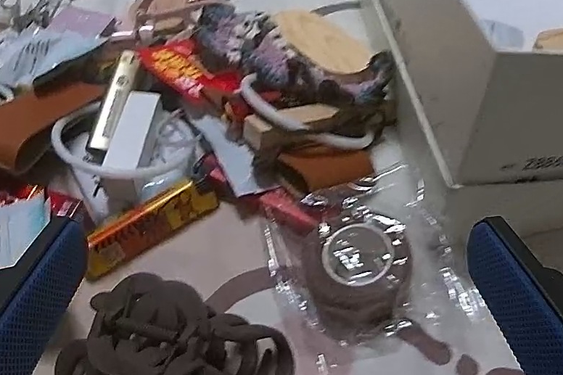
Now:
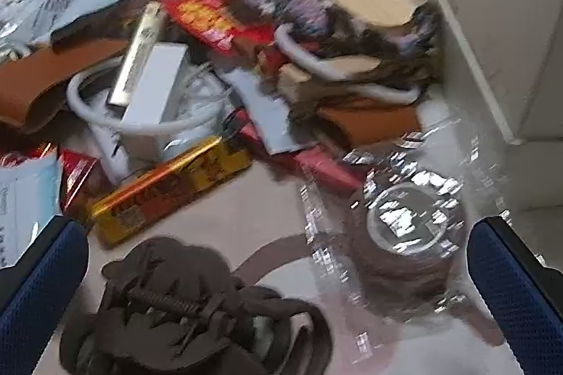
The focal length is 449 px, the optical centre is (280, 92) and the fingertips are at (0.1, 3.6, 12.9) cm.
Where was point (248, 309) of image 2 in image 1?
[219, 334]
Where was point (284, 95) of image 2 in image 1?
[249, 142]
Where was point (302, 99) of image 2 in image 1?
[264, 146]
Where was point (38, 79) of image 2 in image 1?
[24, 124]
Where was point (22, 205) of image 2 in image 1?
[15, 242]
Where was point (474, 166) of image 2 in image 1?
[419, 207]
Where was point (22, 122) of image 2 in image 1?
[10, 165]
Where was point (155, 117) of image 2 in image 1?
[132, 162]
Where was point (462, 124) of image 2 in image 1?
[409, 168]
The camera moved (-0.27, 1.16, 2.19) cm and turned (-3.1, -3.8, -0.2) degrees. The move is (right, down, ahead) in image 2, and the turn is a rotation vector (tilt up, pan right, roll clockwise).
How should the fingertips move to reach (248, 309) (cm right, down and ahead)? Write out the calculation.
In image 1: (219, 334)
Lens distortion: too large to triangulate
Estimated depth ≈ 12.1 cm
Right of the camera ≈ -0.9 cm
Down from the camera ≈ 6.4 cm
Offset = (right, down, depth) - fingertips = (-0.9, 6.4, 12.1) - (0.1, 3.6, 12.9) = (-1.0, 2.8, -0.8) cm
Between the fingers? no
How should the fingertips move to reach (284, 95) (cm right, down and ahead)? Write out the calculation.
In image 1: (249, 142)
Lens distortion: small
Corrected for the turn = (249, 142) rotated by (3.1, 3.8, 0.2) degrees = (279, 117)
Disparity in y = 117 - 95 = 22 px
Pixels from centre = 117 - 92 = 25 px
Depth = (focal length × move down - pixels from centre × move ahead) / disparity = (449 × 1.16 - 25 × 2.19) / 22 = (520.84 - 54.75) / 22 = 466.09 / 22 = 21.2 cm
Right of the camera = (x - centre x) × depth / focal length = (284 - 280) × 21.2 / 449 = 0.2 cm
Down from the camera = (y - centre y) × depth / focal length = (95 - 92) × 21.2 / 449 = 0.1 cm
Offset = (right, down, depth) - fingertips = (0.2, 0.1, 21.2) - (0.1, 3.6, 12.9) = (0.1, -3.5, 8.3) cm
Between the fingers? no
